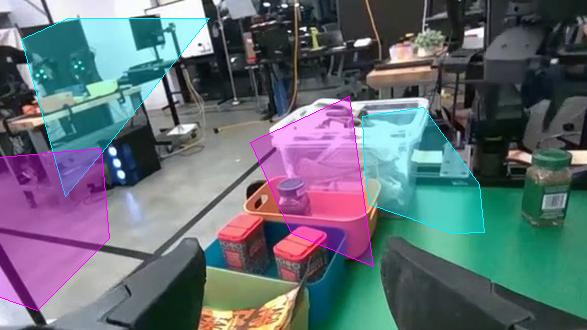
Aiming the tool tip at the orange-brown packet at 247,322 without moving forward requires 24 millimeters to the left and 220 millimeters down.
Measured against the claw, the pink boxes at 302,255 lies right.
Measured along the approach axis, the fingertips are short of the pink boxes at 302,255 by 291 millimeters.
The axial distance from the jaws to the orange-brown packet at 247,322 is 235 millimeters.
